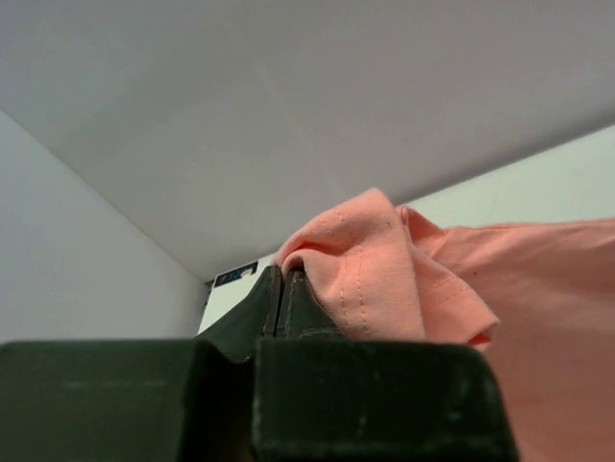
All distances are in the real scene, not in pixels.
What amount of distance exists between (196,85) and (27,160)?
301 millimetres

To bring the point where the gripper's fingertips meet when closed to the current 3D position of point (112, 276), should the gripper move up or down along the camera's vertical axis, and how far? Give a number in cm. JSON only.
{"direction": "down", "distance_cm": 5.6}

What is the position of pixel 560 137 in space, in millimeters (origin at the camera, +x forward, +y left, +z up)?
(543, -379, 142)

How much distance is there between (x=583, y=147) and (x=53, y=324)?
0.79m

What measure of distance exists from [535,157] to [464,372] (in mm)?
623

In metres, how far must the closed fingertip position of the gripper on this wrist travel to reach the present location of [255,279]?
0.58

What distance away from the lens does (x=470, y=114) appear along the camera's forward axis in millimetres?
536

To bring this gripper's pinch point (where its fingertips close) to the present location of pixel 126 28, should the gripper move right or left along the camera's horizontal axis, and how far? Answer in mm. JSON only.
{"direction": "left", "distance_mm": 226}

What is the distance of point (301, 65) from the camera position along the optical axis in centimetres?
51.4

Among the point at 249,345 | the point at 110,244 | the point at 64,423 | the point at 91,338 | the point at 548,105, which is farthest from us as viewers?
the point at 110,244

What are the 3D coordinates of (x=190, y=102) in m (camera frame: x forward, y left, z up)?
(0.560, 0.163, 0.197)

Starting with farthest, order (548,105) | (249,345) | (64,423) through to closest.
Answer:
(548,105), (249,345), (64,423)

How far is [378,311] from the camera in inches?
4.80

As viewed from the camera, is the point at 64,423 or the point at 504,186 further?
the point at 504,186

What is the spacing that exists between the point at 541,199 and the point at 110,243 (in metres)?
0.68

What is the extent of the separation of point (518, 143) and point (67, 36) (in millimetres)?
657

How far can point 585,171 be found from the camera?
483mm

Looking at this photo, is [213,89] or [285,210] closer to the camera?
[213,89]

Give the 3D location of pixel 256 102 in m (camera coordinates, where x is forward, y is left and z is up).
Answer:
(0.553, 0.065, 0.194)

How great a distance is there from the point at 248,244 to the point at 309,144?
0.827 feet

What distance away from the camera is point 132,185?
670 millimetres

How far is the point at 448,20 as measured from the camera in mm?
462

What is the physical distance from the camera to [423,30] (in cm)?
47.1

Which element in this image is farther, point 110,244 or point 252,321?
point 110,244

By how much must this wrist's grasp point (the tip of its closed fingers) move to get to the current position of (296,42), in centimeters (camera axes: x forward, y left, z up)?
(34.5, 0.0, 26.9)

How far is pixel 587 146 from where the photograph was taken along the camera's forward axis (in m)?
0.51

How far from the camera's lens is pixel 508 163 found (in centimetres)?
57.9
